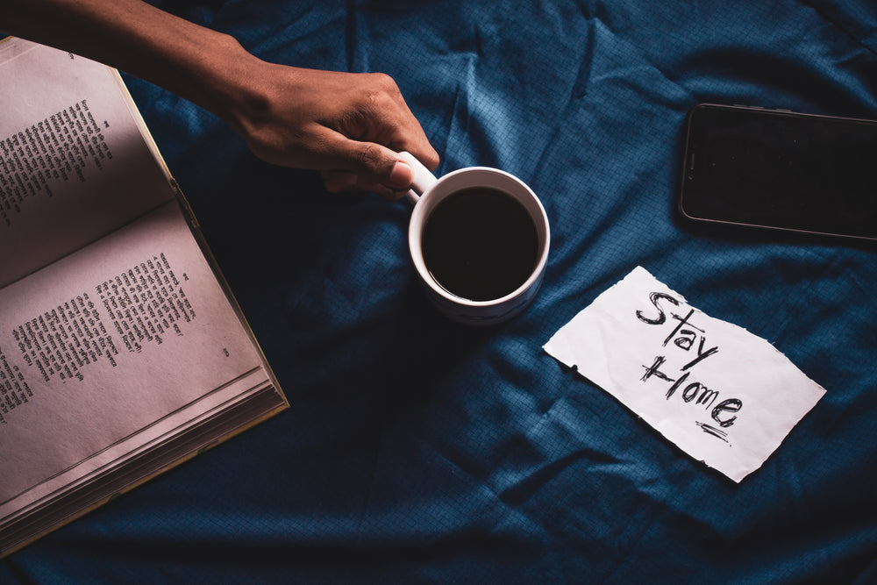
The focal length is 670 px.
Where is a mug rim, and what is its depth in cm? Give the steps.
Position in the image: (422, 223)
Edges: (408, 233), (550, 240)
Apparent span = sqrt((550 - 408)**2 + (240 - 233)**2) = 142 px
Real span ~ 8.0 cm
Depth = focal length * real span / apparent span = 670 * 8.0 / 142 = 37.7 cm
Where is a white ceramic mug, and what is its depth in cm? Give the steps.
Position in the image: (426, 207)
Edges: (407, 153), (507, 319)
Apparent span = sqrt((507 - 407)**2 + (319 - 153)**2) = 194 px
Real span ~ 11.3 cm
Depth = focal length * real span / apparent span = 670 * 11.3 / 194 = 39.0 cm
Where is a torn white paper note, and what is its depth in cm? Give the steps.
Position in the image: (688, 372)
Edges: (578, 314), (791, 427)
Apparent span = sqrt((791 - 578)**2 + (427 - 314)**2) = 241 px
Real span ~ 15.8 cm
Depth = focal length * real span / apparent span = 670 * 15.8 / 241 = 43.9 cm
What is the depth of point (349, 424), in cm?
44.8
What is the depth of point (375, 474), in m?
0.445
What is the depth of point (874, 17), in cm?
45.0
